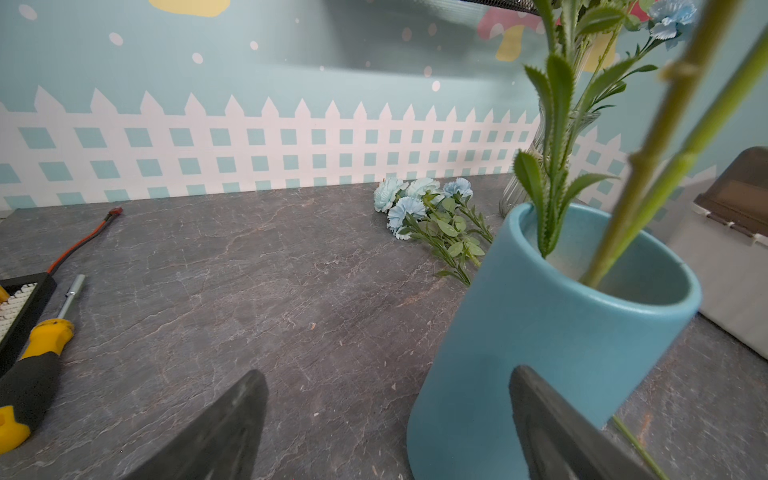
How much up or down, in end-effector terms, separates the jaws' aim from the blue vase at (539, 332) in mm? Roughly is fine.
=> 11 mm up.
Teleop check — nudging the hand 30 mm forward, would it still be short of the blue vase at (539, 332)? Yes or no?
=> No.
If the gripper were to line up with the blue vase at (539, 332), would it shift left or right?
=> Right.
